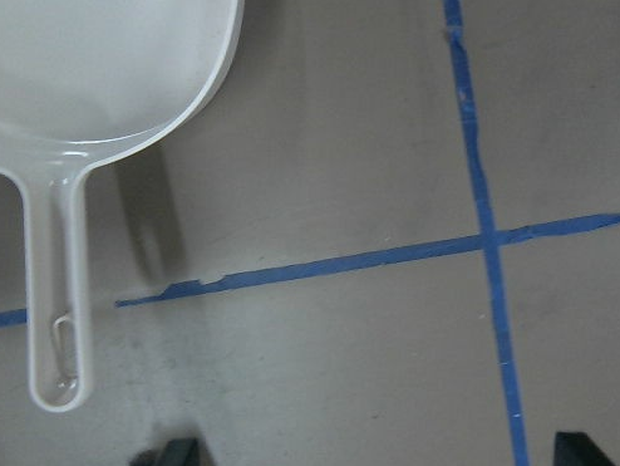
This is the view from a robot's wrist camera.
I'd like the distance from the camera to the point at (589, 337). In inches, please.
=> 14.4 inches
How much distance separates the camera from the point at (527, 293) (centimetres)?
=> 36.4 centimetres
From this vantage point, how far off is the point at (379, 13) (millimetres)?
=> 345 millimetres
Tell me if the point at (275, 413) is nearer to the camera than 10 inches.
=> no
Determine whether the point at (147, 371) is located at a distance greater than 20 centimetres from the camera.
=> yes
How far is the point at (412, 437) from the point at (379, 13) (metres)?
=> 0.270 metres
